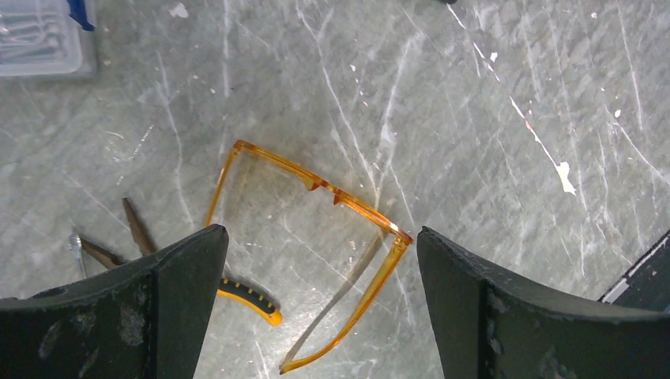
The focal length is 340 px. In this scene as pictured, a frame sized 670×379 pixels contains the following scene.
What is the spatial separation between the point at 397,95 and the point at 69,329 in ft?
0.874

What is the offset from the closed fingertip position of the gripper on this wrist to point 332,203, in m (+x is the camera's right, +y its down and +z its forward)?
(0.005, -0.008, 0.131)

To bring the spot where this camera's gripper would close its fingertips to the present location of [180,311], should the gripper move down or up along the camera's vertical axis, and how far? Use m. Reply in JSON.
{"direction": "down", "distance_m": 0.020}

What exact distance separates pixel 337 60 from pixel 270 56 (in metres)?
0.053

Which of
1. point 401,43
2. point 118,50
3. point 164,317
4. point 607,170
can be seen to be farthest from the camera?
point 607,170

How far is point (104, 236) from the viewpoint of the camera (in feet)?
0.819

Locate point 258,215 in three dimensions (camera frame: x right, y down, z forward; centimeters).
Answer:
(-6.0, 1.9, 27.0)

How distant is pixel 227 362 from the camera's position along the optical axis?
27.2 centimetres

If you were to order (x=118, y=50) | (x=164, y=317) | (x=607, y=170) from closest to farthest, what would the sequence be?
(x=164, y=317) < (x=118, y=50) < (x=607, y=170)

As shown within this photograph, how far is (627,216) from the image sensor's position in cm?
33.6

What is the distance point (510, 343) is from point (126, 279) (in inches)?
3.59

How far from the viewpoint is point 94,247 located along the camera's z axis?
24.5cm

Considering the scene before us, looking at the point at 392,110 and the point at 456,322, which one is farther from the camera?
the point at 392,110

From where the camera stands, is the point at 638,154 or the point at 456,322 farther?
the point at 638,154

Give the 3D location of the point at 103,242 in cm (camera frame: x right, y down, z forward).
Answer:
(-17.0, 3.8, 25.0)

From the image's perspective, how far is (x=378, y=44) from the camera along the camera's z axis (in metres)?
0.279

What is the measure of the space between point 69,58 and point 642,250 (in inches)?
20.20

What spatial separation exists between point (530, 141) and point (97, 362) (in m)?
0.342

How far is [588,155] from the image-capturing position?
1.058ft

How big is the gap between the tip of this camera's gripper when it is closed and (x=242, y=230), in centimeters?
13.7

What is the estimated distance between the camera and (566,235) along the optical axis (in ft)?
1.062

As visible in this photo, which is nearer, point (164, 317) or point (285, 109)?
point (164, 317)

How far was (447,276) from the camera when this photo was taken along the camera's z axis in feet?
0.358

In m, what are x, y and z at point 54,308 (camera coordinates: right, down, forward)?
(-0.049, 0.021, 0.059)

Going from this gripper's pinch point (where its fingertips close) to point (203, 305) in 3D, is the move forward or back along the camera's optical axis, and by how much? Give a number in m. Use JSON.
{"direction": "back", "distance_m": 0.024}

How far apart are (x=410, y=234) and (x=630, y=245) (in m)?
0.237

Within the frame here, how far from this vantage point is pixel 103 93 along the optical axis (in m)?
0.244
